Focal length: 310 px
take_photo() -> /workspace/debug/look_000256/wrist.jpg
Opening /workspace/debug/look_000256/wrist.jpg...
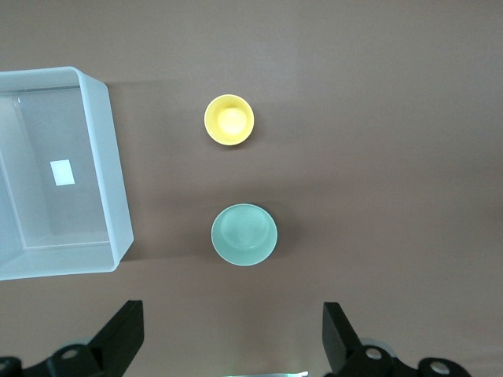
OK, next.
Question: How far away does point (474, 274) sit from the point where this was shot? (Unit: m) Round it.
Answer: about 0.63 meters

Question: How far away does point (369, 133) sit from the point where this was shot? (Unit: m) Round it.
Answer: about 0.55 meters

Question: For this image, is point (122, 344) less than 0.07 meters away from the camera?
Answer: no

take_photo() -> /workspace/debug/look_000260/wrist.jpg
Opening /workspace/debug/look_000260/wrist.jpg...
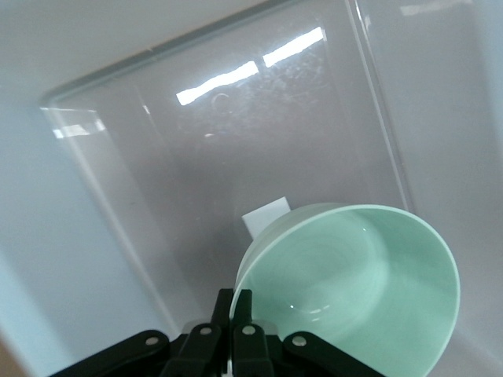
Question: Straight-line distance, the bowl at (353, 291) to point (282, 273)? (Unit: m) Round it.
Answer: about 0.05 meters

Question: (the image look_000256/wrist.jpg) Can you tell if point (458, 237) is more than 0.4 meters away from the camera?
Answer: yes

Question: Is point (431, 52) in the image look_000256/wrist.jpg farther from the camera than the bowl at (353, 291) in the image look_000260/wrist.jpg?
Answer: yes

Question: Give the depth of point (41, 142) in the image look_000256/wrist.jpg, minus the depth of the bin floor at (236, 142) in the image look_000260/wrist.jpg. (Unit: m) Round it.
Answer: 0.34 meters

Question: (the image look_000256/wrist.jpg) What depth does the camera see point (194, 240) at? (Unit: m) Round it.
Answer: about 0.60 meters

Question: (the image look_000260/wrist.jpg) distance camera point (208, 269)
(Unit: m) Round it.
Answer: about 0.24 meters

